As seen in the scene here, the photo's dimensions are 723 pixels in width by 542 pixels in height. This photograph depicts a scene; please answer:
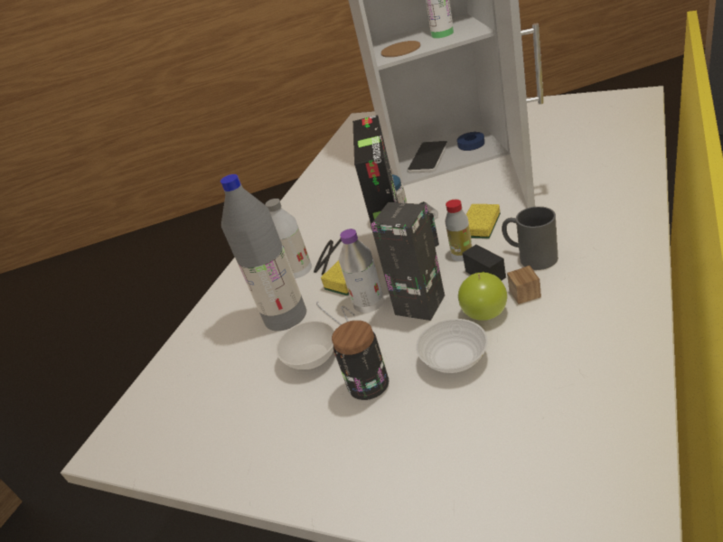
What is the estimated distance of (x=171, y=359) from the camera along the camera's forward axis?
1175 millimetres

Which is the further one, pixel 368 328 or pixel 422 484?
pixel 368 328

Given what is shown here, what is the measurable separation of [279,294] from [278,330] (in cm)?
8.4

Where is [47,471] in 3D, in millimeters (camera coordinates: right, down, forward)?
(-1079, 691, 2078)

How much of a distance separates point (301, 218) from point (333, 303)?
37.4cm

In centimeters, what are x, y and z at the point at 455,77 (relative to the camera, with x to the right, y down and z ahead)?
(24.6, -50.6, 157.7)

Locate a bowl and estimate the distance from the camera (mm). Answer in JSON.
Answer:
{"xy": [452, 345], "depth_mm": 1017}

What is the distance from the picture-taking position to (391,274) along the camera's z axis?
1054 millimetres

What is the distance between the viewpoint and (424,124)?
1634 millimetres

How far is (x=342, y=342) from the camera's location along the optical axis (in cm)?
91.3

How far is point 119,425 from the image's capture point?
106.1cm

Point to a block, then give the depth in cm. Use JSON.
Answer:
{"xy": [483, 262], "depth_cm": 110.9}

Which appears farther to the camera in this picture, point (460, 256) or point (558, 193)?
point (558, 193)

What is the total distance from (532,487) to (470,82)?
1.123 m

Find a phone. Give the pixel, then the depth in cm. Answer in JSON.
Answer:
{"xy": [427, 156], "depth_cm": 156.6}

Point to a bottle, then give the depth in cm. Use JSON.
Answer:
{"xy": [290, 238], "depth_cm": 124.0}

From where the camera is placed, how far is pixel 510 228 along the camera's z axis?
125.5 cm

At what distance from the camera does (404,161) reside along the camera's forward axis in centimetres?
159.6

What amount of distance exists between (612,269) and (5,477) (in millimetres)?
2100

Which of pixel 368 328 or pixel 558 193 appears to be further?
pixel 558 193

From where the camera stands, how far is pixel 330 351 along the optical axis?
40.63 inches
